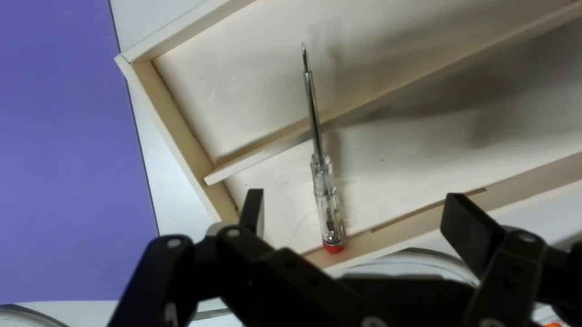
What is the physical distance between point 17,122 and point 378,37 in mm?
250

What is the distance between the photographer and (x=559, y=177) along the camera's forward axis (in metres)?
0.203

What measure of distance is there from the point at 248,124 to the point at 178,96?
0.049 metres

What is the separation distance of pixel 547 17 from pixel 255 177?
0.194m

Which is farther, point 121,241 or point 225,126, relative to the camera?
point 121,241

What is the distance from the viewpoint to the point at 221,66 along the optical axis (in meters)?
0.209

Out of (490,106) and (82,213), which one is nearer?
(490,106)

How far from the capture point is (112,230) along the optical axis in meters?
0.256

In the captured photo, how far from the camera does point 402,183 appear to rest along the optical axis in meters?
0.225

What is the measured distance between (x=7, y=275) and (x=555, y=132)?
1.375ft

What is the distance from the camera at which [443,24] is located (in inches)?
7.59

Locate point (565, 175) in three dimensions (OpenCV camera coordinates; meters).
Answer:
(0.165, 0.006, 0.202)

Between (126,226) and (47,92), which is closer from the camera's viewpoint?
(47,92)

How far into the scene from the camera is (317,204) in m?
0.216

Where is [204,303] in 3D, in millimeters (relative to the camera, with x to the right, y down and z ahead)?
(-71, 112, 269)

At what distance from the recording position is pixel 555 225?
0.229m

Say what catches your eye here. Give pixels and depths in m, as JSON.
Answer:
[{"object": "screwdriver", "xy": [323, 178], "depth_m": 0.202}]

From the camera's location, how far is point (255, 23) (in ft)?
0.653
